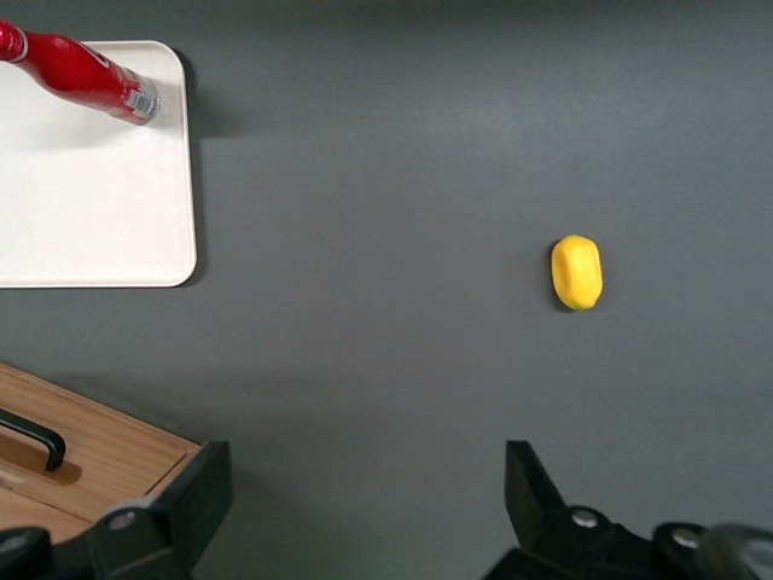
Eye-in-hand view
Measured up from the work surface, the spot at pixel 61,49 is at 0.138 m.
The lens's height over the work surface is 0.535 m.
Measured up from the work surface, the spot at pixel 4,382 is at 0.037 m.
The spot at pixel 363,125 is 0.000 m above the work surface.
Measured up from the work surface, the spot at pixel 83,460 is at 0.095 m.
